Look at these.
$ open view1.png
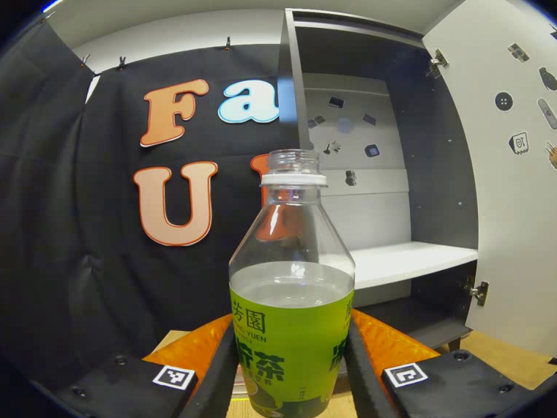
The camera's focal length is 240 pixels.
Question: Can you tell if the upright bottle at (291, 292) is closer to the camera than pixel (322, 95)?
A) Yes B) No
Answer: A

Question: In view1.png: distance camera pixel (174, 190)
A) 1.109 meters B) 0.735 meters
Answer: B

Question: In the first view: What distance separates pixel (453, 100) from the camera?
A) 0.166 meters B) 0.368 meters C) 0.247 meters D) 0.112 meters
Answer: B

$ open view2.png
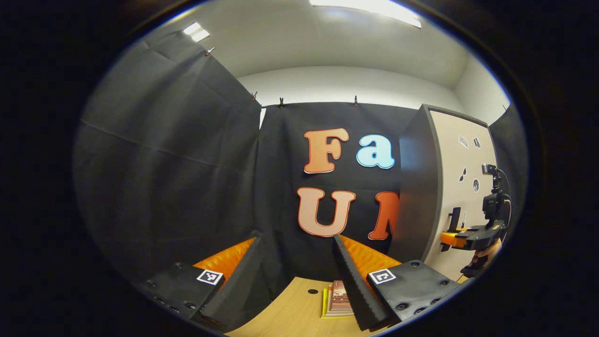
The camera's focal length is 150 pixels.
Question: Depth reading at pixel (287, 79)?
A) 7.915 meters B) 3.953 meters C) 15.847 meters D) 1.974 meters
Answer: D

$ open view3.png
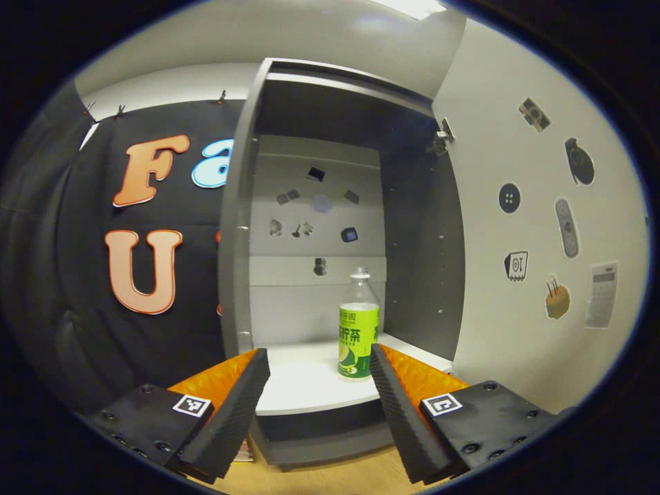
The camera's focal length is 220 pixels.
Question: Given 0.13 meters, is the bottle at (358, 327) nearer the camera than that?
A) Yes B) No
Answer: B

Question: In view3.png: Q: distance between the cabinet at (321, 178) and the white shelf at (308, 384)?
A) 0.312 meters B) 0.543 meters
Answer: B

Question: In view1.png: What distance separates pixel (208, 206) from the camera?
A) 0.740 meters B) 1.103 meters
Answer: A

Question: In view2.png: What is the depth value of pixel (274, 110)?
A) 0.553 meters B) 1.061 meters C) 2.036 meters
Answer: B

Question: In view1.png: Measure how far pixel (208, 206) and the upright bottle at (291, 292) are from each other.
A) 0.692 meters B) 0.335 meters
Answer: A

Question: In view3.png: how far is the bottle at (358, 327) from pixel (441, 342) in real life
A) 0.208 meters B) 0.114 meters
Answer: A

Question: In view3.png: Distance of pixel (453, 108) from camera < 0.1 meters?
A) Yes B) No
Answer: B

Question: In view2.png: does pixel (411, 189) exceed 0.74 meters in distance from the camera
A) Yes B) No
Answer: B

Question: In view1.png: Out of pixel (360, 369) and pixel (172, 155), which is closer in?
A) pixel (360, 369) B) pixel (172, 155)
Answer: A

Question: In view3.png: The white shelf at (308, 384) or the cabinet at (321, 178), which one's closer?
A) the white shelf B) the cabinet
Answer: A

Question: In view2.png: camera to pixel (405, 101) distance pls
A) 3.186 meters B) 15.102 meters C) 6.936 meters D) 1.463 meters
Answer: D

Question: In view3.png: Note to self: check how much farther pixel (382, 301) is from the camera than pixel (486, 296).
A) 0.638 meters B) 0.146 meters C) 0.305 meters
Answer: C

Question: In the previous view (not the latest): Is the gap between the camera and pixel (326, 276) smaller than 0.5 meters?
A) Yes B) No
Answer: B

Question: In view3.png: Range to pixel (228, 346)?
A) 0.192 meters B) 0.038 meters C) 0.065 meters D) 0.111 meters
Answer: A

